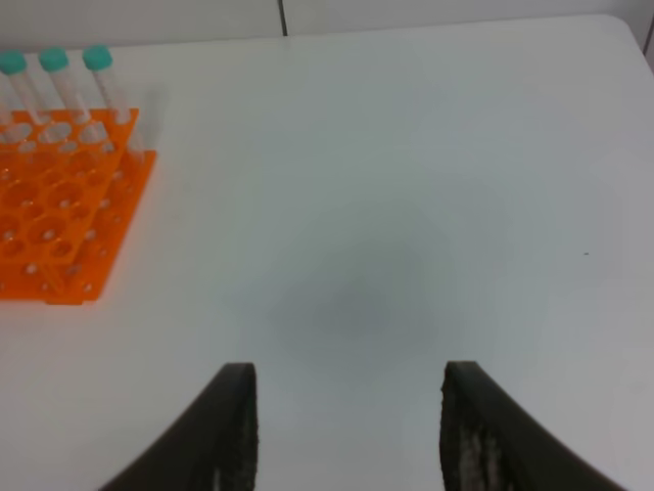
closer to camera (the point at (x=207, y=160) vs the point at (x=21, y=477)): The point at (x=21, y=477).
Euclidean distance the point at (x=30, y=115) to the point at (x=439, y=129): 35.0 cm.
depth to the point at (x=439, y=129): 56.7 cm.
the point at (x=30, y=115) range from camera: 51.8 cm.
